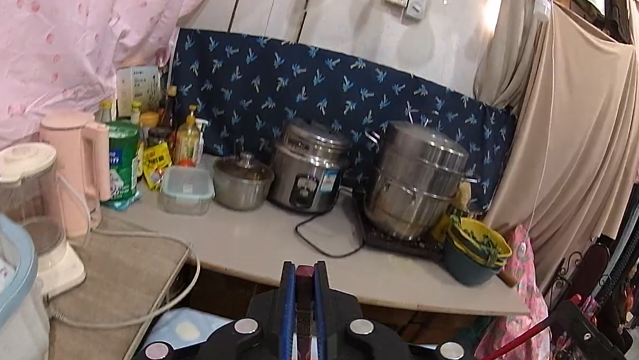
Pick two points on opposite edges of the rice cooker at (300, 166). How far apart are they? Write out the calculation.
Physical span ≈ 22.2 cm
Endpoints: (271, 159), (341, 176)
Span in pixels = √((341 − 271)² + (176 − 159)²) = 72 px
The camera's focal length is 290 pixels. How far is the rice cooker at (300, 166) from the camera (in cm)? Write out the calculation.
Depth = focal length × physical span ÷ span in pixels = 290 × 22.2 ÷ 72 = 89.4 cm
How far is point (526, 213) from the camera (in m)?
1.015
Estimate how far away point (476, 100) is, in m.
1.011
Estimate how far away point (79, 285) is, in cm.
38.7
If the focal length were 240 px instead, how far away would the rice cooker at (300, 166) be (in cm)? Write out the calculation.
Depth = focal length × physical span ÷ span in pixels = 240 × 22.2 ÷ 72 = 74.0 cm
